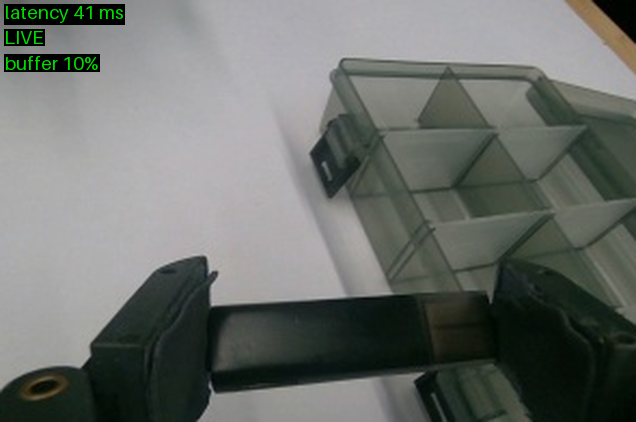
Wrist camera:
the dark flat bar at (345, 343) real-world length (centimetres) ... 5
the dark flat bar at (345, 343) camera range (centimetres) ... 8
